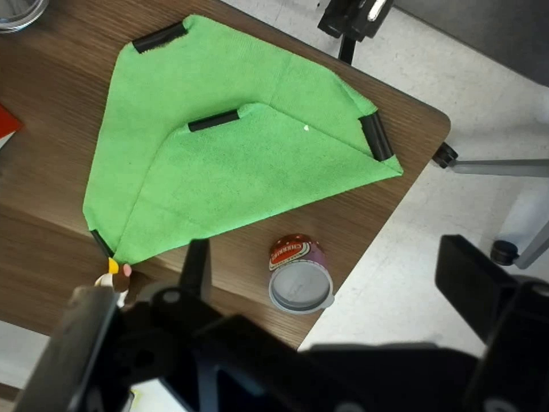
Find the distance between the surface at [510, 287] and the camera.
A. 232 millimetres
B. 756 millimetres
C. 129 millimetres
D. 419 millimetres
C. 129 millimetres

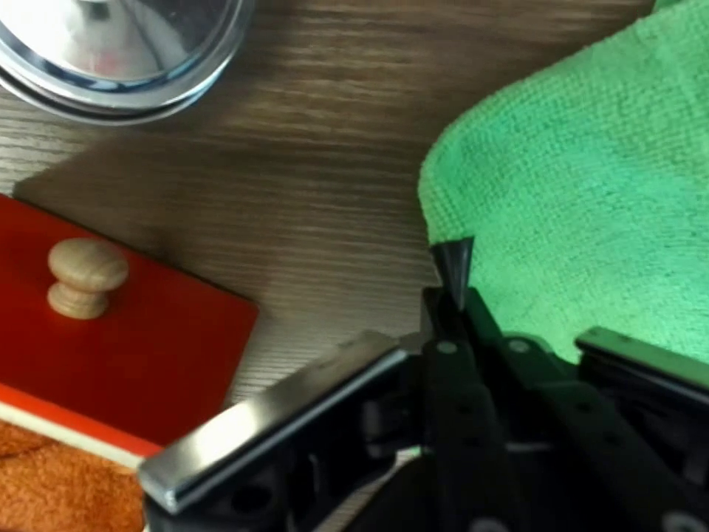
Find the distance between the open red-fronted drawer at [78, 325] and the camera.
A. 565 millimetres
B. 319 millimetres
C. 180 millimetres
C. 180 millimetres

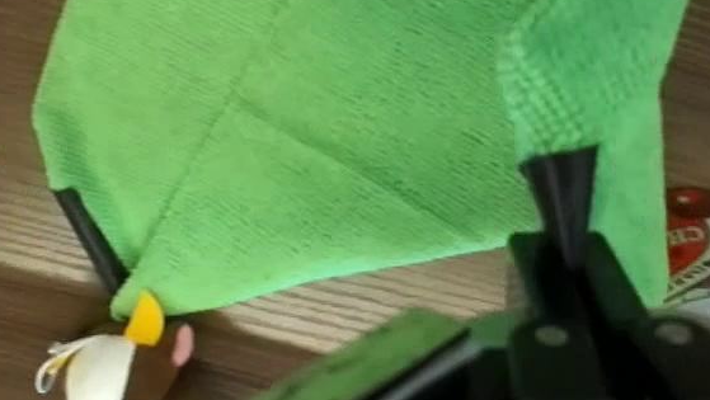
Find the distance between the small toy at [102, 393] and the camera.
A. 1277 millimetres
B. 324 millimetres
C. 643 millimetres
B. 324 millimetres

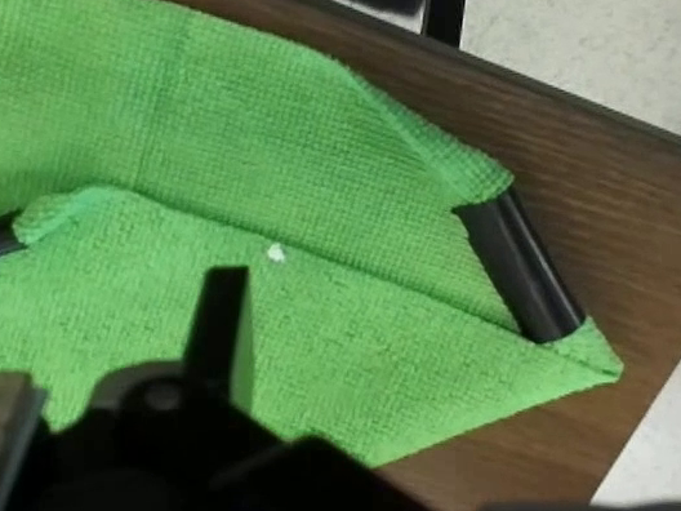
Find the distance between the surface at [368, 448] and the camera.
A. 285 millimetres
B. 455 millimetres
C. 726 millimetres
A. 285 millimetres

